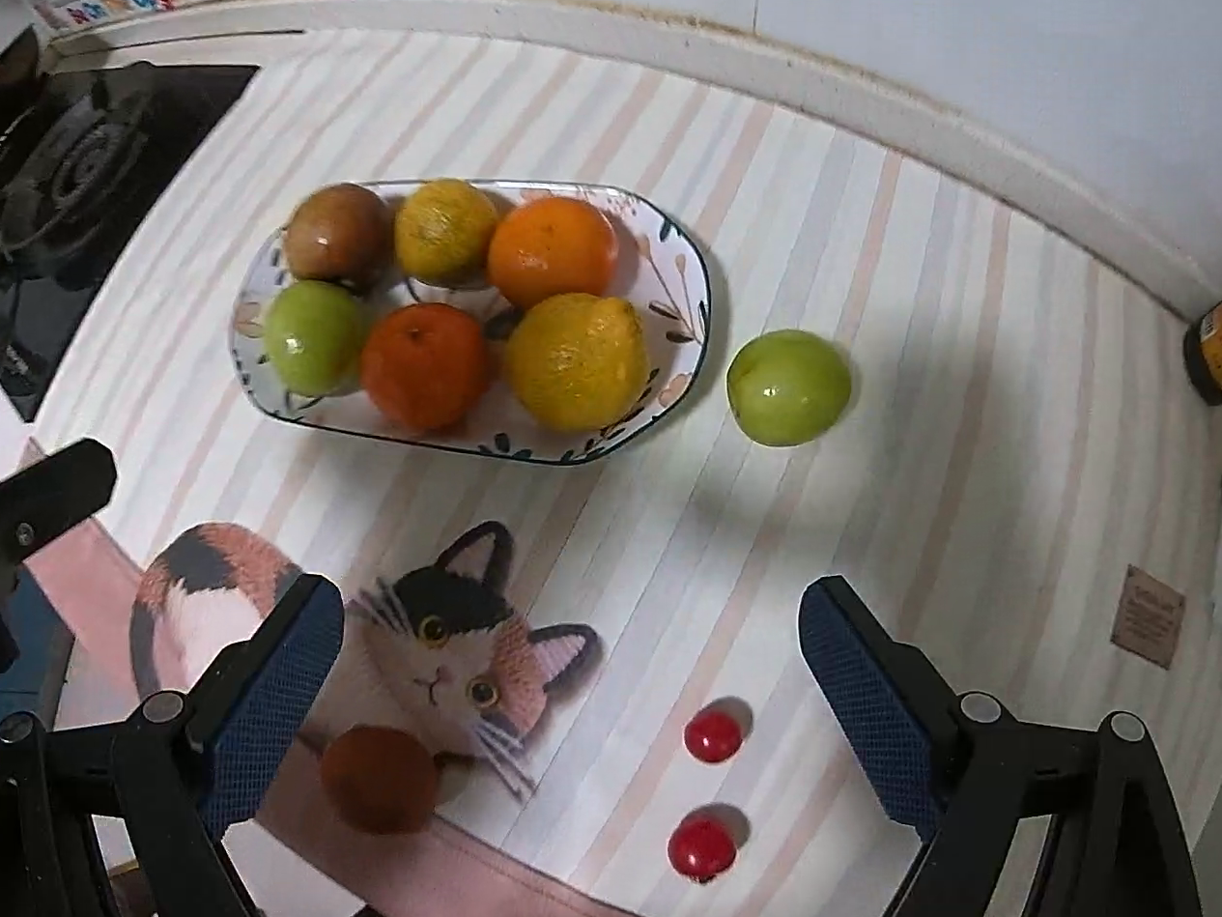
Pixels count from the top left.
If this image were split down the middle into two tiles, which tile would lack the brown fruit seen at (377, 773), right or left? -> Right.
If the image is given a quarter turn counterclockwise, would the yellow fruit seen at (575, 363) end up below or above the green apple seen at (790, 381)? -> Below.
If a laser pointer's dot moved from the brown fruit seen at (377, 773) to the green apple on a screen displaying this picture, would it travel left or right? -> Right.
Reading the image from its top edge downward, does the green apple come before the brown fruit seen at (377, 773)? -> Yes.
If the items were listed from top to bottom as they appear in the image, would the brown fruit seen at (377, 773) come after the yellow fruit seen at (575, 363)? -> Yes.
